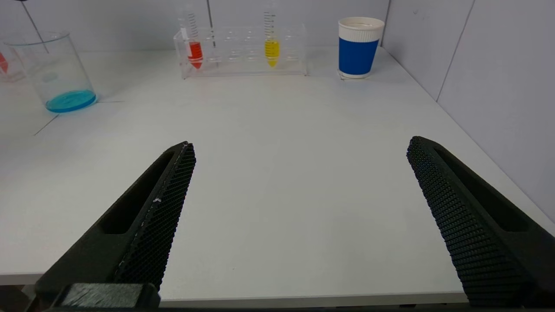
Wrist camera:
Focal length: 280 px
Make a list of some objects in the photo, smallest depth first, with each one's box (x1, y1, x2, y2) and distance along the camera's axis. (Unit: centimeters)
clear plastic cup: [4, 32, 97, 113]; 38.8 cm
blue and white paper cup: [339, 17, 385, 78]; 46.6 cm
test tube: [264, 0, 280, 68]; 51.0 cm
test tube: [178, 3, 203, 69]; 57.3 cm
clear test tube rack: [174, 25, 307, 79]; 60.0 cm

